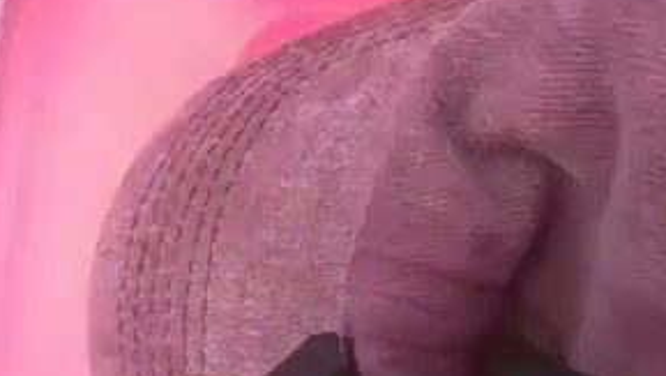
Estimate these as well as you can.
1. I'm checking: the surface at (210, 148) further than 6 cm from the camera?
Yep.
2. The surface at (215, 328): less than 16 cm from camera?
Yep.
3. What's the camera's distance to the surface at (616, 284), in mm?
About 87 mm.
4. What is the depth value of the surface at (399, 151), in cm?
About 10.0 cm.
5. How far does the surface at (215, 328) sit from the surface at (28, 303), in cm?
About 7.2 cm.
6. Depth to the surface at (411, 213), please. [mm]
About 97 mm.
